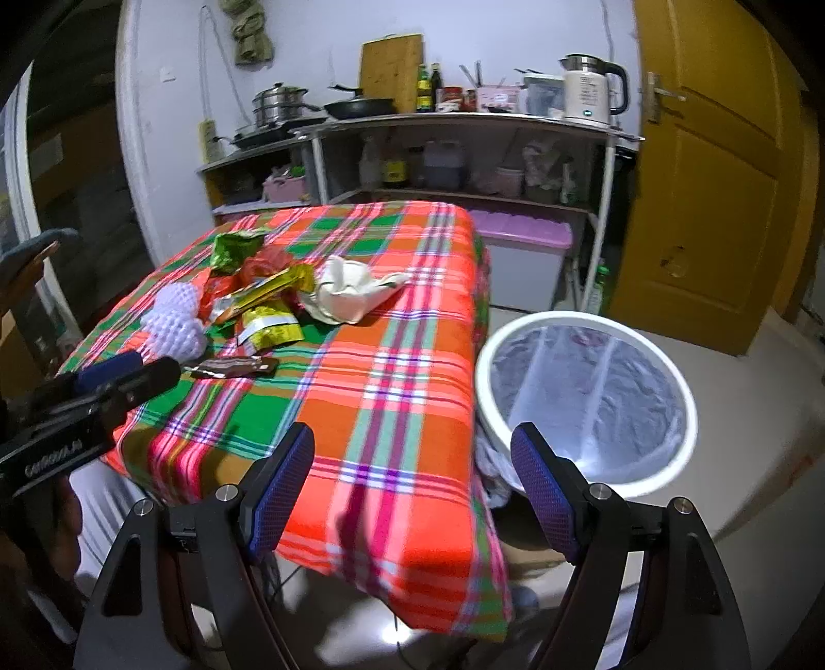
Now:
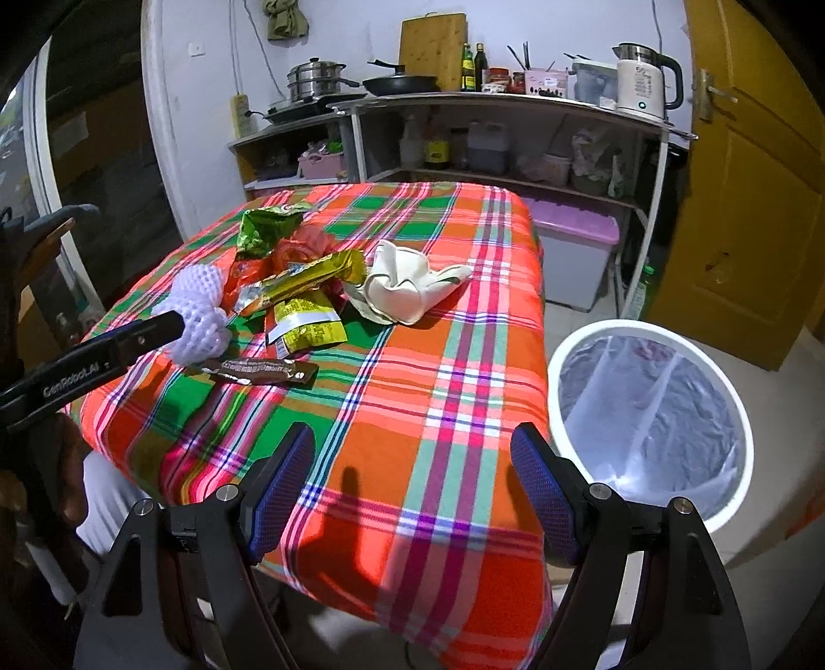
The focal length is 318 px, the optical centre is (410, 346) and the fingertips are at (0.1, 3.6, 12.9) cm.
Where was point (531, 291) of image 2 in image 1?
[463, 291]
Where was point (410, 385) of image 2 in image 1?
[352, 369]
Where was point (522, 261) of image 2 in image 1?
[457, 266]
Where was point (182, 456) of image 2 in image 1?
[167, 439]
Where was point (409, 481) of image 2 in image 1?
[349, 440]
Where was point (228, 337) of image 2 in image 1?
[205, 342]
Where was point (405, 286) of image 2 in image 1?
[347, 290]
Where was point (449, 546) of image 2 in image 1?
[382, 490]
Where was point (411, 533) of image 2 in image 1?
[351, 480]
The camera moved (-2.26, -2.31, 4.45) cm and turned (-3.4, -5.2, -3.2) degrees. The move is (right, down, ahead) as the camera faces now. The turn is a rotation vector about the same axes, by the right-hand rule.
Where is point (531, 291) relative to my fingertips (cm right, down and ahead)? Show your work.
Match in image 1: (463, 291)
Lens distortion: too large to triangulate
Depth by eye ≈ 27.1 cm
Right of the camera ≈ 11.0 cm
Down from the camera ≈ -5.0 cm
Offset = (right, down, depth) - fingertips = (11.0, -5.0, 27.1) - (0.1, 3.6, 12.9) = (10.9, -8.6, 14.2) cm
If I closed now, would that point be between the fingertips? no
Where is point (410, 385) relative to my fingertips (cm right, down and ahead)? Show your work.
Match in image 1: (352, 369)
Lens distortion: small
With the camera's turn undone = (352, 369) rotated by (3.4, 5.2, 3.2) degrees = (381, 347)
Parallax in y = 347 - 385 = -38 px
Pixels from centre = 347 - 346 = 1 px
Depth = (focal length · move down - pixels from centre · move ahead) / parallax = (318 · (-2.31) - 1 · 4.45) / (-38) = (-734.58 - 4.45) / (-38) = -739.03 / (-38) = 19.4 cm
Right of the camera = (x - centre x) · depth / focal length = (410 - 410) · 19.4 / 318 = 0.0 cm
Down from the camera = (y - centre y) · depth / focal length = (385 - 346) · 19.4 / 318 = 2.4 cm
Offset = (right, down, depth) - fingertips = (0.0, 2.4, 19.4) - (0.1, 3.6, 12.9) = (-0.1, -1.2, 6.5) cm
If I closed now, would that point be between the fingertips? no
